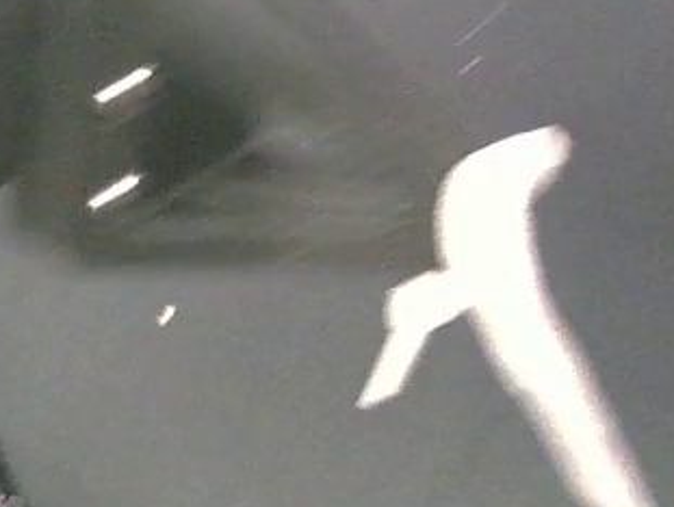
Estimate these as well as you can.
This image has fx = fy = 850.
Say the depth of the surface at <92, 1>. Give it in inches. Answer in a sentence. The camera sees the surface at <92, 1> at a depth of 5.1in.
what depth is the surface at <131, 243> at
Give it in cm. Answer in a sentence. In camera coordinates, the surface at <131, 243> has a depth of 15.5cm.
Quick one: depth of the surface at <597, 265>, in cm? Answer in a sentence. The depth of the surface at <597, 265> is 33.8cm.
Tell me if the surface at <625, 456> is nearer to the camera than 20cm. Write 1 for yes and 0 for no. 0
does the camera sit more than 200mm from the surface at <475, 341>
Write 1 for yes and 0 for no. 1
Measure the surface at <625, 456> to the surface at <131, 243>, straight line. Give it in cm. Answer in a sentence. Measured in 3D, the distance from the surface at <625, 456> to the surface at <131, 243> is 20.7cm.
